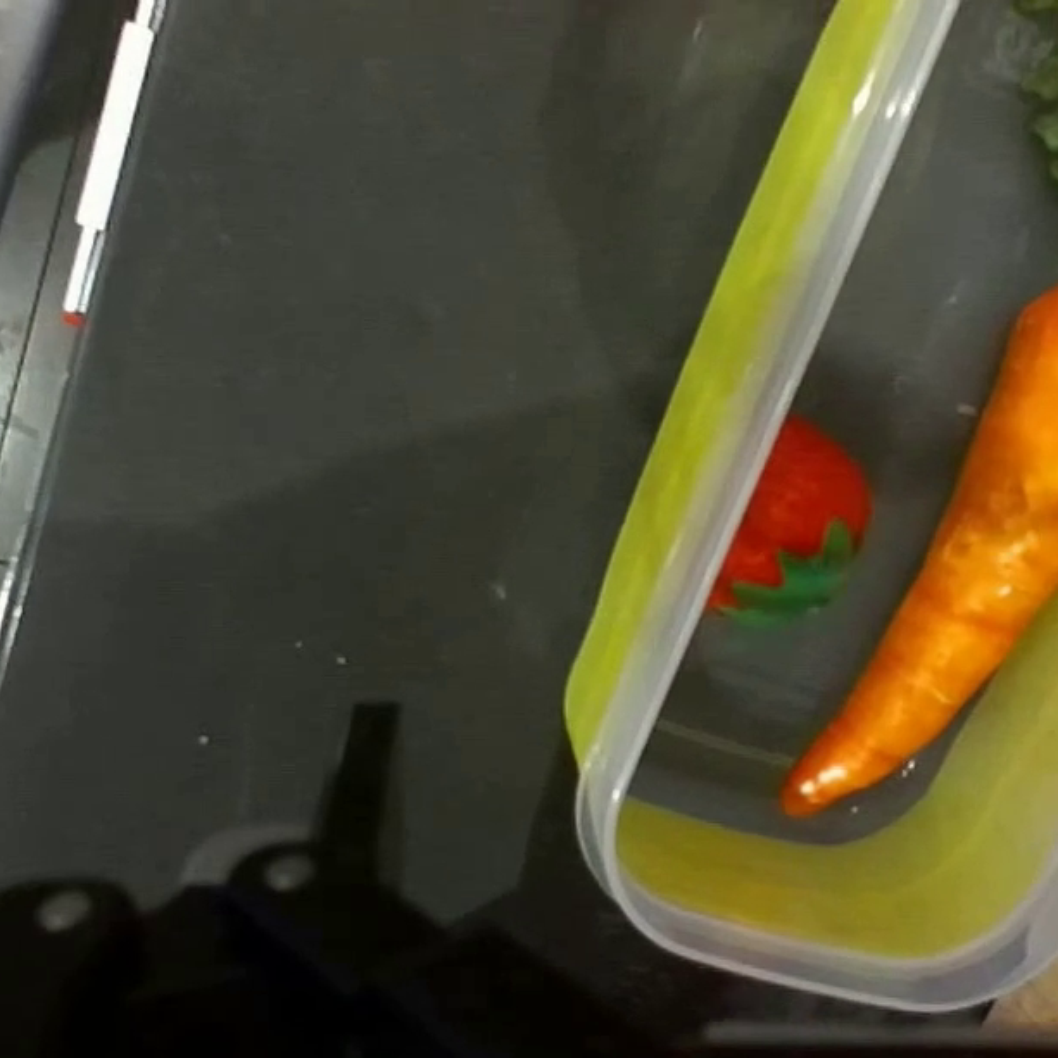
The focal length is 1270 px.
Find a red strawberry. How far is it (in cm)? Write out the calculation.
Location: (803, 523)
Endpoints: (762, 622), (837, 445)
Size in the image = √((837 - 762)² + (622 - 445)²) = 192 px
True size ≈ 3.9 cm
Depth = focal length × true size / size in the image = 1270 × 3.9 / 192 = 25.8 cm
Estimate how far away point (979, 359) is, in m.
0.292
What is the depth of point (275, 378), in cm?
27.1
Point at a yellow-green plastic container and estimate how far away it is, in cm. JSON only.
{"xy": [903, 903], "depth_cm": 29.7}
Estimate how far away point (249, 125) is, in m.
0.254
